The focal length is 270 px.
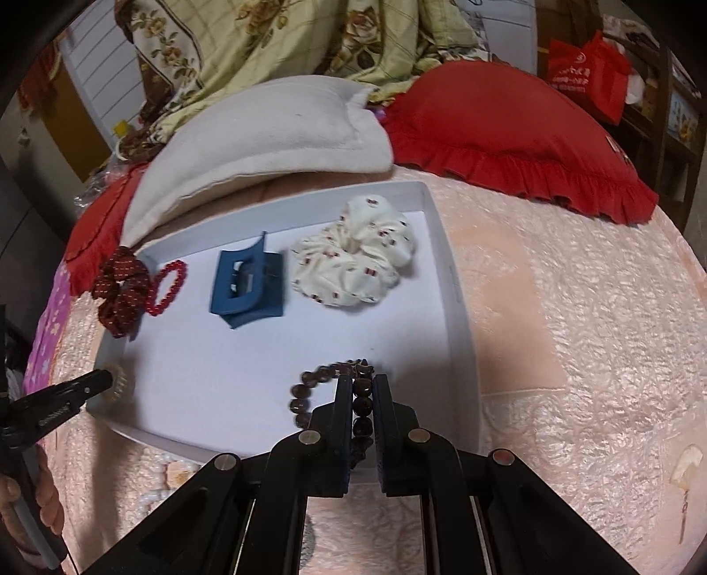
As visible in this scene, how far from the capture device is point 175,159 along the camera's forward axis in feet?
0.82

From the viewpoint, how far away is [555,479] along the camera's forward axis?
0.348ft

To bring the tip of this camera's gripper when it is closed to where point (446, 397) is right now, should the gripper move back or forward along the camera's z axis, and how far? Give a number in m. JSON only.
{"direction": "forward", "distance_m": 0.020}

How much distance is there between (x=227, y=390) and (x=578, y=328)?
0.26m

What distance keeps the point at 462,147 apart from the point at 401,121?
0.10 metres

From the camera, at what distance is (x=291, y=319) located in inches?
7.68

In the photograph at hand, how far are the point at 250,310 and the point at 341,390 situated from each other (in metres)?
0.11

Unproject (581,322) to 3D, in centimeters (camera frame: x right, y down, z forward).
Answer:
(16.4, 0.6, 14.9)

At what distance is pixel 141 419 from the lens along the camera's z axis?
0.18 m

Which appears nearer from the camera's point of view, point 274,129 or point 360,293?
point 360,293

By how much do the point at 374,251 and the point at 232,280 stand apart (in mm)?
112

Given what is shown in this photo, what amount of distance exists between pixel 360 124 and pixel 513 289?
0.696 ft

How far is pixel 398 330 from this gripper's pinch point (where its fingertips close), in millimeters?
59

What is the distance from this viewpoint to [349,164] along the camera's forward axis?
22.9 centimetres

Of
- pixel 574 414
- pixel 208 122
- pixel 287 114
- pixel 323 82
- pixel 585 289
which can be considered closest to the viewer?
pixel 574 414

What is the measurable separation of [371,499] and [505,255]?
19.5 centimetres

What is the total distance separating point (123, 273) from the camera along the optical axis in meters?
0.21

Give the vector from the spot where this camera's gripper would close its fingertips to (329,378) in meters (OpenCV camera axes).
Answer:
(-0.017, 0.003, 0.037)

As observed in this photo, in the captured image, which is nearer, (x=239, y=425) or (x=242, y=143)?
(x=239, y=425)

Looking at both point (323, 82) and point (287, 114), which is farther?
point (323, 82)

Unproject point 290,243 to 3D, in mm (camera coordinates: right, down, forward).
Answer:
(-59, -65, 237)

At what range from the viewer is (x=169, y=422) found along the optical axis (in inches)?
6.77

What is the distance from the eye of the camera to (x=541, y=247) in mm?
186

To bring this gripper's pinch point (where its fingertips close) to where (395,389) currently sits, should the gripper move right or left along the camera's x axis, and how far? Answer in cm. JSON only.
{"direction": "right", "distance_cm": 2.2}

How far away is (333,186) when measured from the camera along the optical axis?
27.3cm

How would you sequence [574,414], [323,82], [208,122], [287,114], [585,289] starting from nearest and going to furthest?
[574,414], [585,289], [287,114], [208,122], [323,82]

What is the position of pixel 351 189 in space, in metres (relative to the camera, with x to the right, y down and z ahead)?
(-0.004, -0.106, 0.213)
